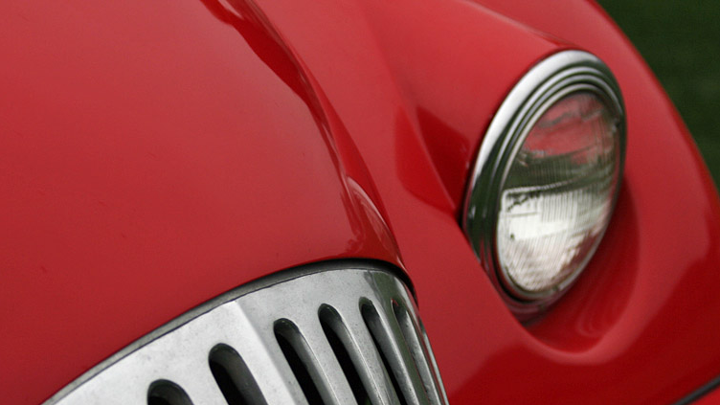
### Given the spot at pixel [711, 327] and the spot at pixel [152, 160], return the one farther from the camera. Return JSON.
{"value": "spot at pixel [711, 327]"}

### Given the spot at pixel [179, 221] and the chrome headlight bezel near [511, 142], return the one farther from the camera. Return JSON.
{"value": "chrome headlight bezel near [511, 142]"}

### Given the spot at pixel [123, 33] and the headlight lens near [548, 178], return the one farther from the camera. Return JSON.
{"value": "headlight lens near [548, 178]"}

